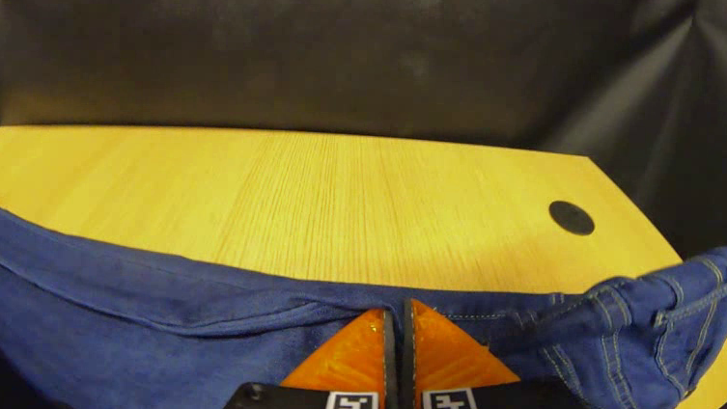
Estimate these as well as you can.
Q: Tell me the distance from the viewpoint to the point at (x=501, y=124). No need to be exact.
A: ~0.38 metres
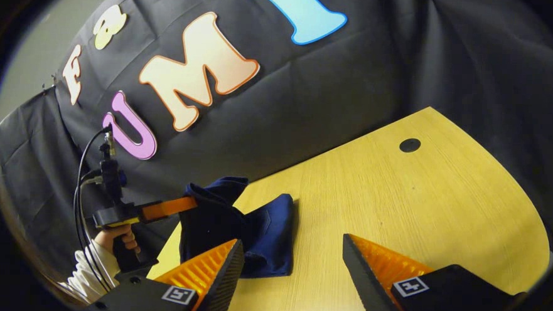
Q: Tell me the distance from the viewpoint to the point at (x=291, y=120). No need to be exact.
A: ~0.62 metres
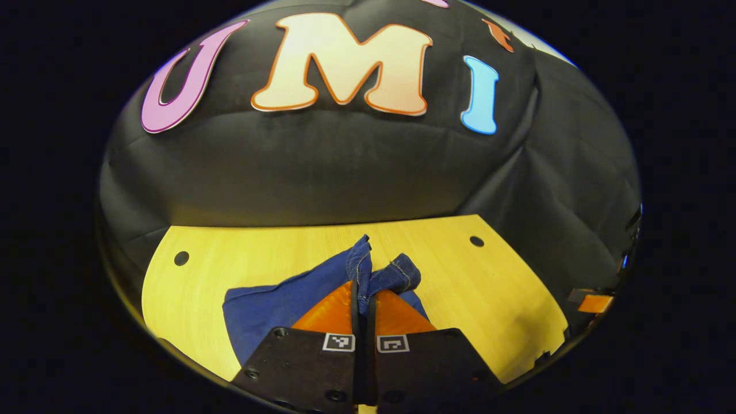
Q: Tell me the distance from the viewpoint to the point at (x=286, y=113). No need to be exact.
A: ~0.27 metres
